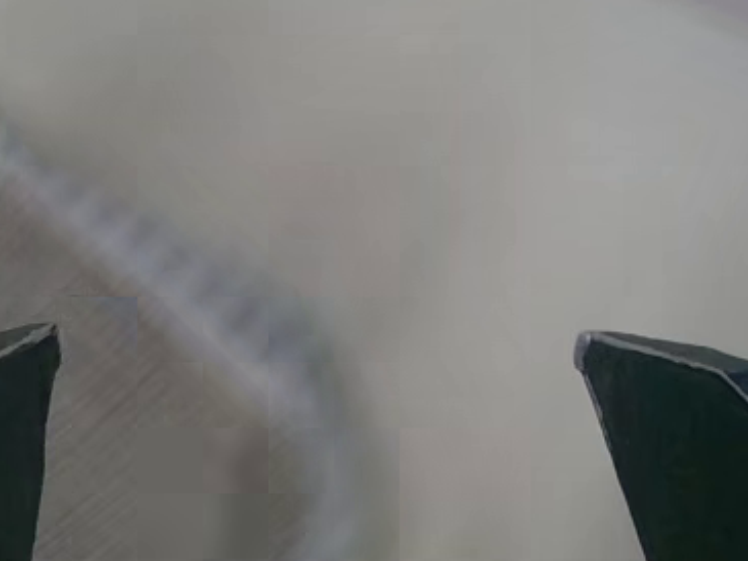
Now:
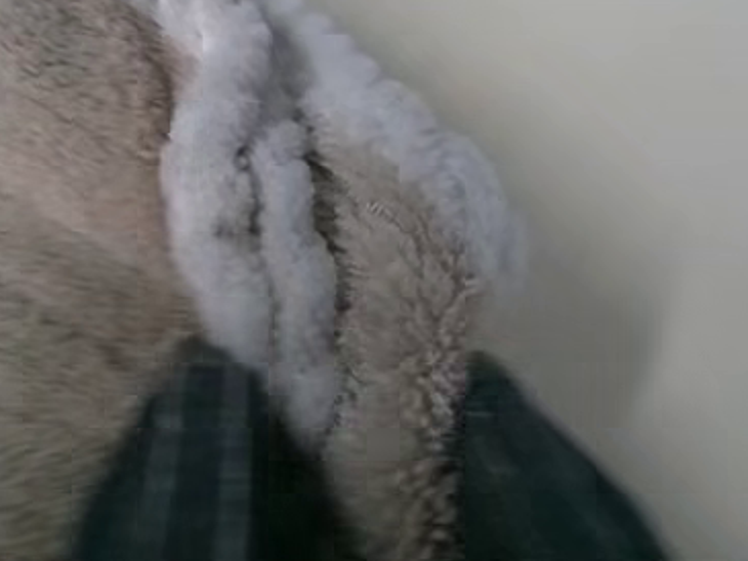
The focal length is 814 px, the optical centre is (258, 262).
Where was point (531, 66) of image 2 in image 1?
out of view
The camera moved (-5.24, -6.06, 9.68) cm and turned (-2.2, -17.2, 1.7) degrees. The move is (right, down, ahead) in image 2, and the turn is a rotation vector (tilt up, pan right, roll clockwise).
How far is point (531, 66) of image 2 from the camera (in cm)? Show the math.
In image 1: out of view, so can't triangulate
Estimated depth ≈ 12.4 cm
